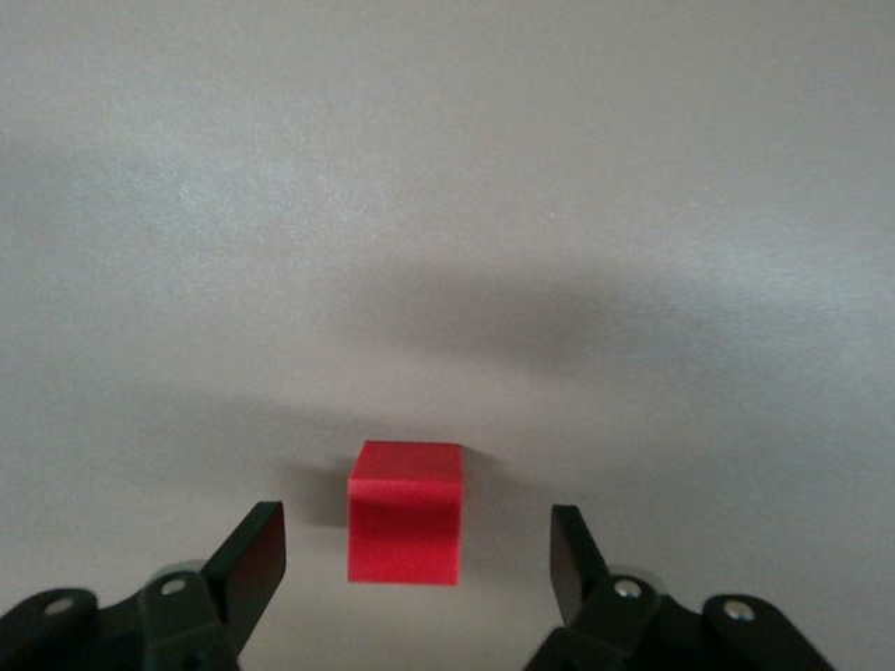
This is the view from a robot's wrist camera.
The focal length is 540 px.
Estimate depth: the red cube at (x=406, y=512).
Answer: 15.2 cm.
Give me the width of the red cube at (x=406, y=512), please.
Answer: 3.2 cm.
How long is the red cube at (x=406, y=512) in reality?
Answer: 4.5 cm.
